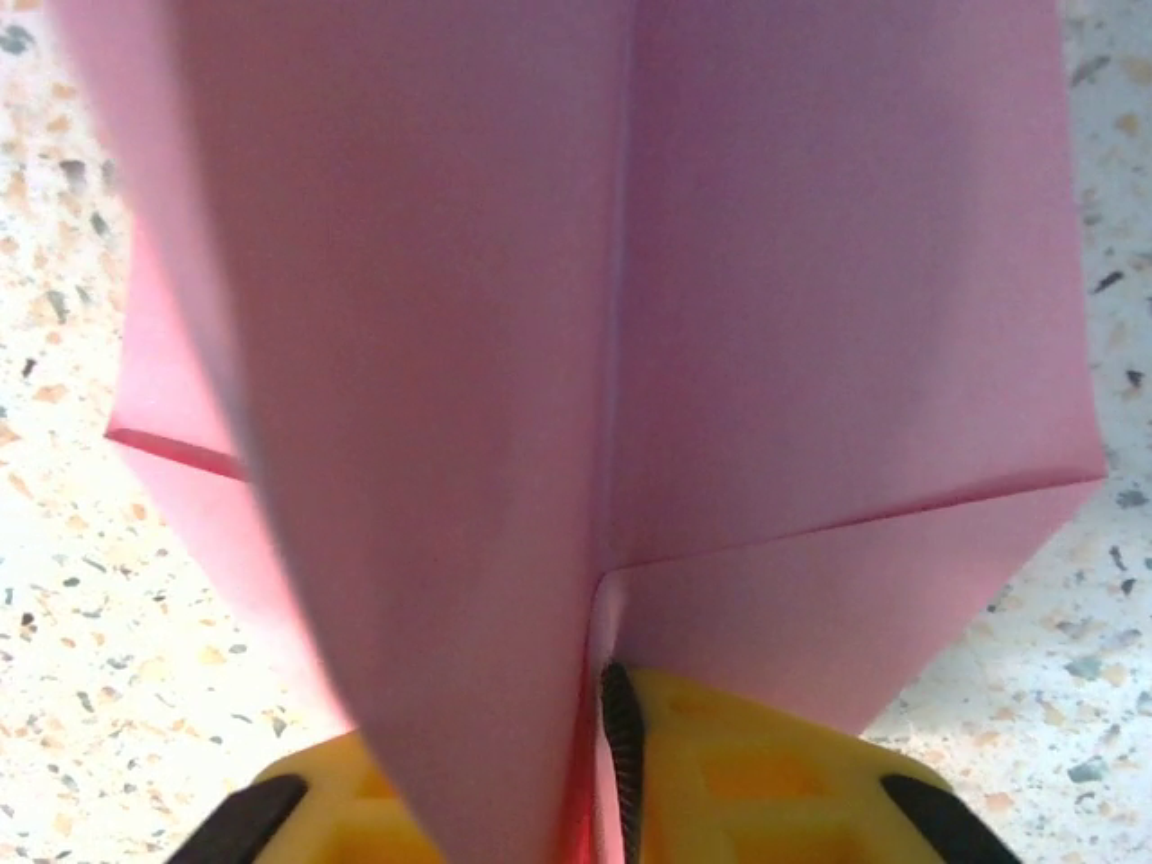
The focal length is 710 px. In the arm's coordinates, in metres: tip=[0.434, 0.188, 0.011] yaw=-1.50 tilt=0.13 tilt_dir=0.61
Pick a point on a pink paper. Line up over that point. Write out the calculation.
Pink paper: at (681, 301)
Spot straight below the gripper: (589, 700)
Error right in the picture ≈ 0.010 m
Error up in the picture ≈ 0.053 m
Picture right, in the arm's axes = (cos(yaw), sin(yaw)) = (cos(-1.50), sin(-1.50)) = (0.071, -0.997)
Picture up, in the arm's axes = (-sin(yaw), cos(yaw)) = (0.997, 0.071)
Move = error right × picture right + error up × picture up = 0.010 × (0.071, -0.997) + 0.053 × (0.997, 0.071) = (0.054, -0.006) m
Goal = tip + move = (0.434, 0.188) + (0.054, -0.006) = (0.488, 0.182) m
Distance to move = √(0.054² + (-0.006)²) = 0.054 m
Lined up to begin with (within 0.02 m)? 0.054 ≥ 0.02, so no
